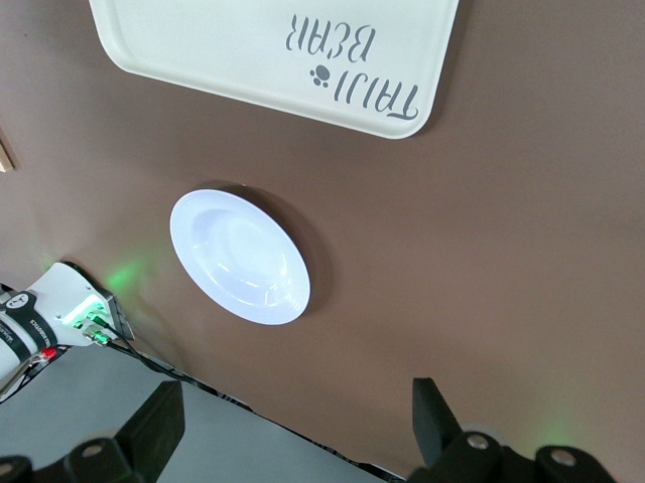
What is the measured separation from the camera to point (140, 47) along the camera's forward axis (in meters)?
0.43

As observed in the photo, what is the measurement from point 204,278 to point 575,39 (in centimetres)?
51.3

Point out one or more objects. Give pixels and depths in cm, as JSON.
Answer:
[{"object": "plate", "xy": [240, 257], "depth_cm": 55.2}]

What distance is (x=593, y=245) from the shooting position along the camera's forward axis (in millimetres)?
339

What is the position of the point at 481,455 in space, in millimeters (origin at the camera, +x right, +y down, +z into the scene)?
(40, 54, 99)

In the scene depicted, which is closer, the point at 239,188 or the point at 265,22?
the point at 265,22

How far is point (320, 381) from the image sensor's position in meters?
0.66

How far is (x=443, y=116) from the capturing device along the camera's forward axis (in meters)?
0.33

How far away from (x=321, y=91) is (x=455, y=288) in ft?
0.82

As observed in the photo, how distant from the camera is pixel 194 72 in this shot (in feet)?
1.38

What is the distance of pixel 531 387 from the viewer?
0.46m

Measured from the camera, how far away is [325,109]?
14.82 inches

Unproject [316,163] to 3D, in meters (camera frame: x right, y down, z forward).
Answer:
(-0.009, -0.085, 0.418)

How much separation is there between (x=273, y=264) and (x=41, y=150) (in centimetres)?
46.0

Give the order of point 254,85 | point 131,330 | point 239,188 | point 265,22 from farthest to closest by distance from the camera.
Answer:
point 131,330 → point 239,188 → point 254,85 → point 265,22

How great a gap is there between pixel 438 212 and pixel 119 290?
70.4 cm

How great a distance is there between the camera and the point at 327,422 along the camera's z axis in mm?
734

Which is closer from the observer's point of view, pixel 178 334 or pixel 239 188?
pixel 239 188
